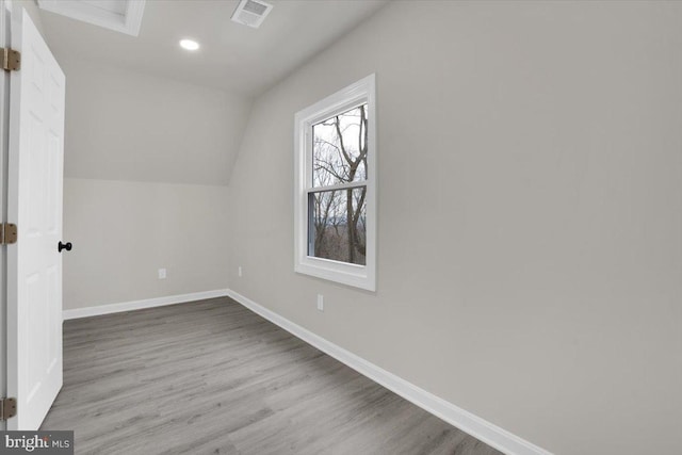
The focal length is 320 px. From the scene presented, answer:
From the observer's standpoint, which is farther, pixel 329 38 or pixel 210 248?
pixel 210 248

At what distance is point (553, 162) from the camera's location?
4.74 ft

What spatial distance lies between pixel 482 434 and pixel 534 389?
41cm

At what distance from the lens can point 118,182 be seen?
3.89m

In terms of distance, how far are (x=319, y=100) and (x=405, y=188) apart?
1295 mm

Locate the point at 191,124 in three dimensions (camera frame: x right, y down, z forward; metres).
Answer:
(-1.76, -1.21, 3.81)

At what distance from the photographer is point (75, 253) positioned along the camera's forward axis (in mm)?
3658

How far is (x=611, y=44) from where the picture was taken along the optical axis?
1289 millimetres

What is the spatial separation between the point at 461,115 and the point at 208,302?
152 inches

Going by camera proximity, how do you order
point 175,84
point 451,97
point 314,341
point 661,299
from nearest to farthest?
point 661,299
point 451,97
point 314,341
point 175,84

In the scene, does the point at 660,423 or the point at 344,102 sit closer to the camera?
the point at 660,423

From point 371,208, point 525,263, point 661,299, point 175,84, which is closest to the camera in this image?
point 661,299

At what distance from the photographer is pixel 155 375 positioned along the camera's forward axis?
92.7 inches

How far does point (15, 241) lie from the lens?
145 cm

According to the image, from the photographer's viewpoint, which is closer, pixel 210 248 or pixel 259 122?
pixel 259 122

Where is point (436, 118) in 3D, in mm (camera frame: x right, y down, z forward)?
(563, -642, 1919)

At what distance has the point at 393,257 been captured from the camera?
217cm

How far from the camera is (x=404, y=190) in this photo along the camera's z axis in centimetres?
210

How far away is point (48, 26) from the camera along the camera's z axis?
2447 millimetres

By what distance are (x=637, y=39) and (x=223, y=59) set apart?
115 inches

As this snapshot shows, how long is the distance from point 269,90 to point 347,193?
5.82 feet

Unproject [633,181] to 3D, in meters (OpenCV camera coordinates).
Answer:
(1.11, -0.17, 1.24)

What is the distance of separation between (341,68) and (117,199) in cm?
312
